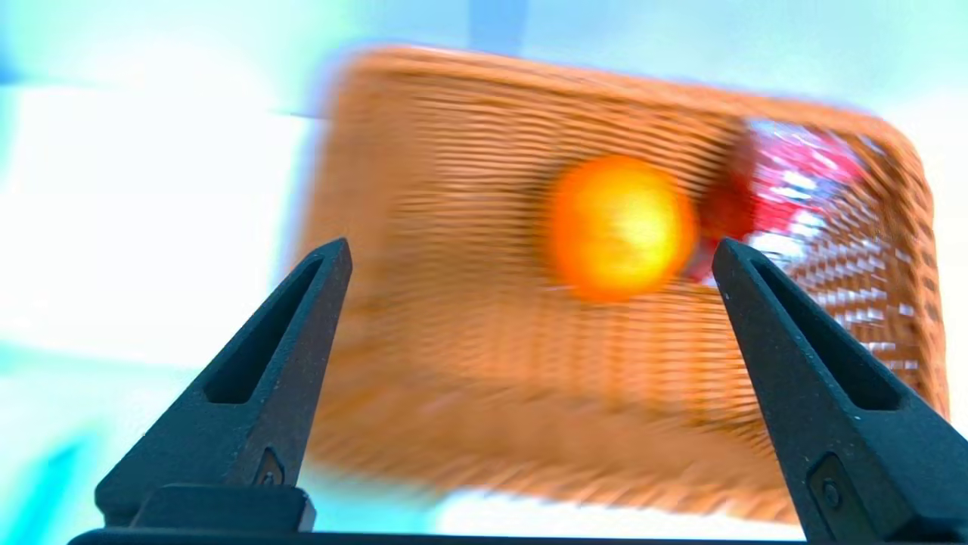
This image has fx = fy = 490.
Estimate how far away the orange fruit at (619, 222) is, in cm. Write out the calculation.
Real size ≈ 7.2 cm
Endpoints: (600, 158), (640, 293)
Size in pixels = sqrt((640 - 600)^2 + (293 - 158)^2) = 141 px
Distance from the camera = focal length * real size / size in pixels = 490 * 7.2 / 141 = 25.0 cm
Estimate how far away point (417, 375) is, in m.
0.267
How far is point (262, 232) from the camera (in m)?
0.309
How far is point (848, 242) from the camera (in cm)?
26.6
